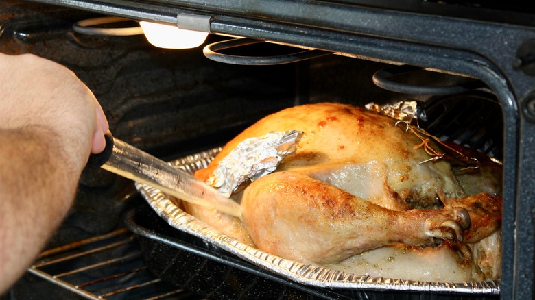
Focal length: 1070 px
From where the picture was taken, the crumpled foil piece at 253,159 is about 125 cm away.
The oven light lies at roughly 123 cm from the camera.
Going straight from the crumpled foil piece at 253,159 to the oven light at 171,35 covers 17 cm.
